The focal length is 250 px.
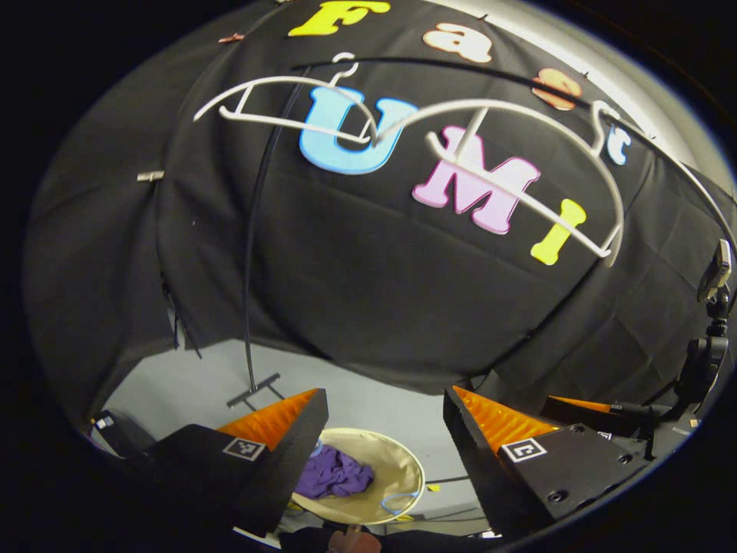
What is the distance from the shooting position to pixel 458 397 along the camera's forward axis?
12.1cm

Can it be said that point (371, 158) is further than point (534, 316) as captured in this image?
No

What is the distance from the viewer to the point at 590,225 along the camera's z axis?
1.977ft

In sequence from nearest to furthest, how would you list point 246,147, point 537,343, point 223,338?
point 246,147 < point 537,343 < point 223,338

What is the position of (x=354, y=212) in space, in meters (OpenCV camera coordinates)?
(-0.043, -0.213, 0.695)

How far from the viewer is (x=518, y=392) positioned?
749 millimetres

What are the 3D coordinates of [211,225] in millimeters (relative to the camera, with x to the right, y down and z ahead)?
(-558, -206, 724)

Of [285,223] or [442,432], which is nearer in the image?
[285,223]

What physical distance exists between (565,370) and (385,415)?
77.9cm

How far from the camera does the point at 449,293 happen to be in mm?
808

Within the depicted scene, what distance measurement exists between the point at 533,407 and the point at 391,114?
3.887ft

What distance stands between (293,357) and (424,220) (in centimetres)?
95.2

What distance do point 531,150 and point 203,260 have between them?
48.00 inches

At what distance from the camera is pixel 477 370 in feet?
3.325

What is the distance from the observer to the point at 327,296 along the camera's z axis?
862 mm

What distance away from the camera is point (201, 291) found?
0.867 meters

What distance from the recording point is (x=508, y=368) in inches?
34.83

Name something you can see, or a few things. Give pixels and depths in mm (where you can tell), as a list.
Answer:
- grey floor (203, 385): 904 mm
- round cream laundry hamper (399, 461)
- black rail (434, 63)
